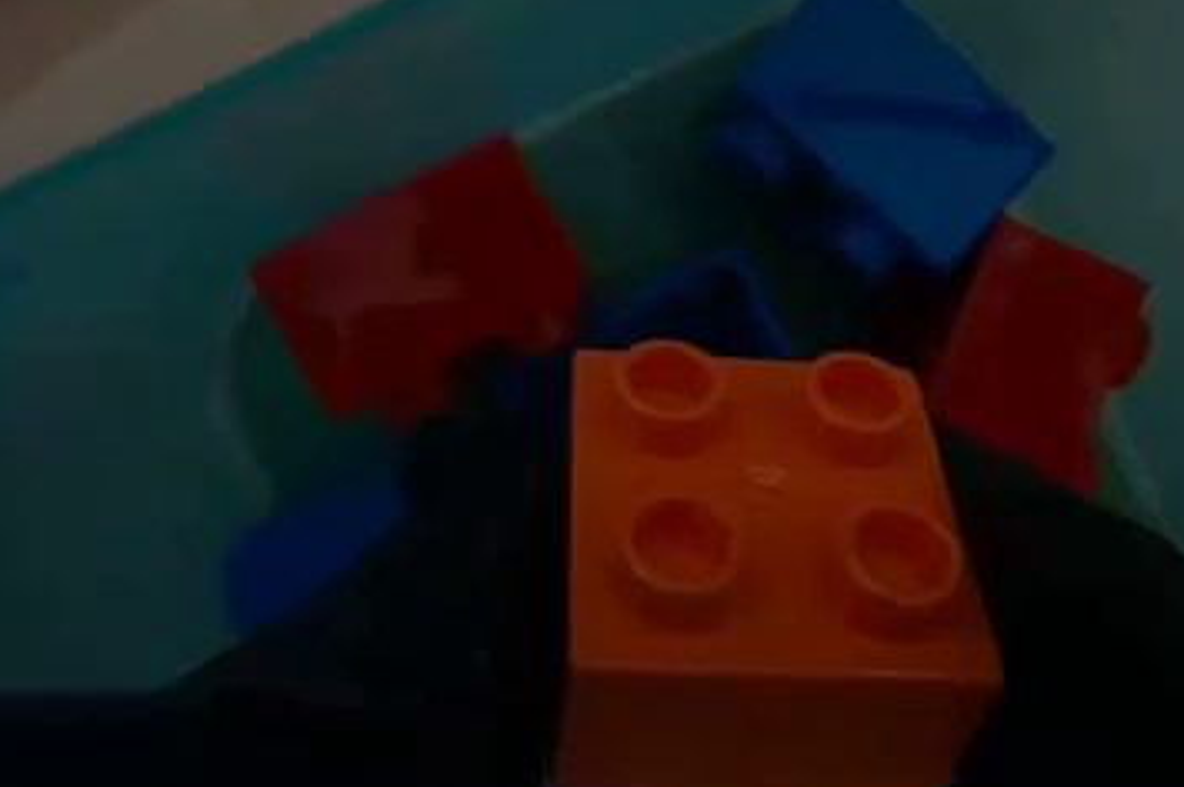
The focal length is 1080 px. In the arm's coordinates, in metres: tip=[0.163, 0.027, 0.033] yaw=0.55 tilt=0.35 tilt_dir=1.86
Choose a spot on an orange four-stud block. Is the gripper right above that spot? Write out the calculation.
Orange four-stud block: pixel (772, 538)
Going straight down, the gripper lands at: (737, 461)
Offset right in the picture ~ -0.003 m
Offset up in the picture ~ -0.001 m
Picture right, in the arm's axes = (cos(yaw), sin(yaw)) = (cos(0.55), sin(0.55)) = (0.853, 0.523)
Picture up, in the arm's axes = (-sin(yaw), cos(yaw)) = (-0.523, 0.853)
Move = offset right * picture right + offset up * picture up = -0.003 * (0.853, 0.523) + (-0.001) * (-0.523, 0.853) = (-0.002, -0.002) m
Goal = tip + move = (0.163, 0.027) + (-0.002, -0.002) = (0.161, 0.025) m
Distance to move = sqrt((-0.002)**2 + (-0.002)**2) = 0.003 m
Lined up (within 0.02 m)? 0.003 < 0.02, so yes
